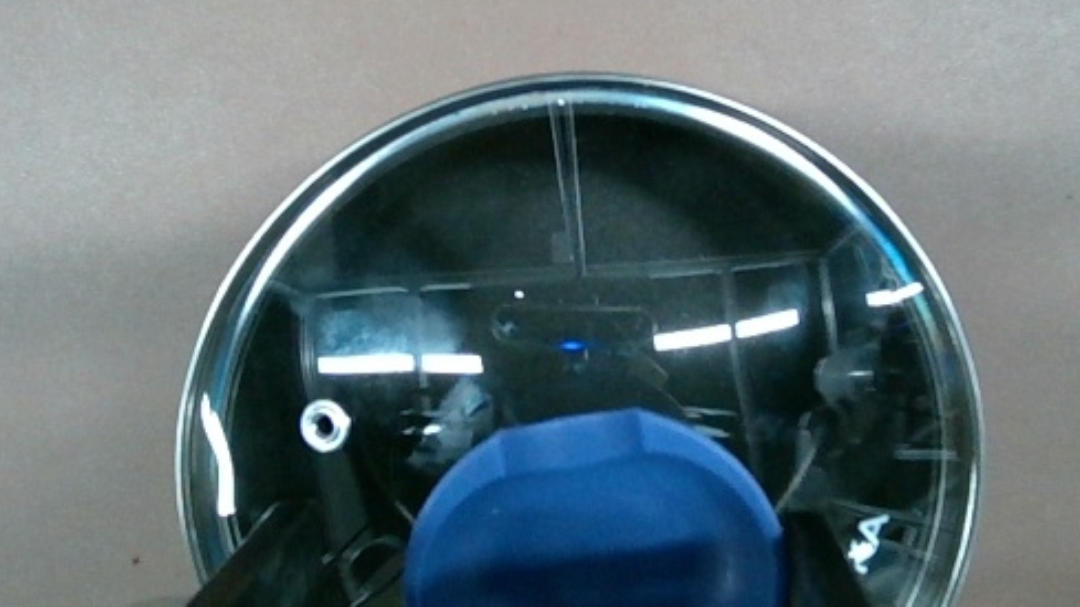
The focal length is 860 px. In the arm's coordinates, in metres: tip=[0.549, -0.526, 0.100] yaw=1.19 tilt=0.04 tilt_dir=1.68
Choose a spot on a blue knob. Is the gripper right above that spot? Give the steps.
Blue knob: at (595, 583)
Going straight down, the gripper lands at: (551, 564)
Gap right in the picture ≈ 0.009 m
Gap up in the picture ≈ 0.006 m (as if seen from straight overhead; perspective puts the point's pixel below the landing spot)
Picture right, in the arm's axes = (cos(yaw), sin(yaw)) = (cos(1.19), sin(1.19)) = (0.372, 0.928)
Picture up, in the arm's axes = (-sin(yaw), cos(yaw)) = (-0.928, 0.372)
Move = gap right × picture right + gap up × picture up = 0.009 × (0.372, 0.928) + 0.006 × (-0.928, 0.372) = (-0.002, 0.011) m
Goal = tip + move = (0.549, -0.526) + (-0.002, 0.011) = (0.547, -0.515) m
Distance to move = √((-0.002)² + 0.011²) = 0.011 m
Lined up (within 0.02 m)? 0.011 < 0.02, so yes
